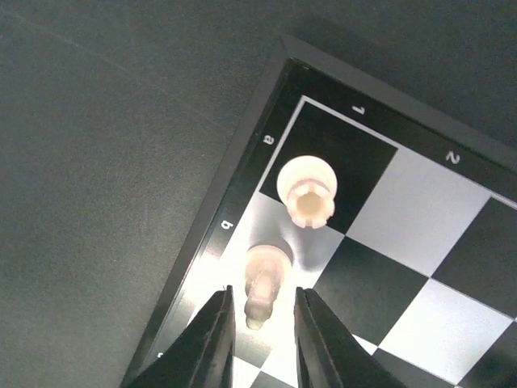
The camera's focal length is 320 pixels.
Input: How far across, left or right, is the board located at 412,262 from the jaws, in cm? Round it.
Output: right: 5
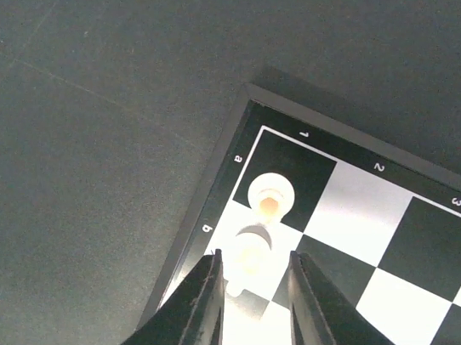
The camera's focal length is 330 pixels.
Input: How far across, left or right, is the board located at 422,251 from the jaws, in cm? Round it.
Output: right: 6
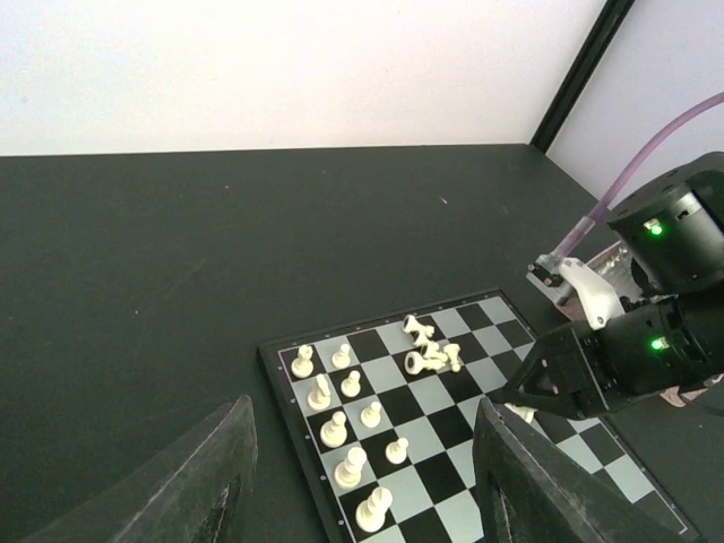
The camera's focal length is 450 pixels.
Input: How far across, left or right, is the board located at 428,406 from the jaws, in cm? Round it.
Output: right: 5
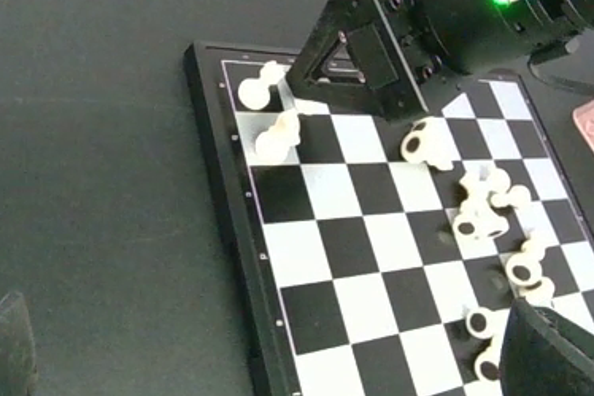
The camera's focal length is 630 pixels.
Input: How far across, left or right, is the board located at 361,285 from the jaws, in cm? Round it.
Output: right: 4
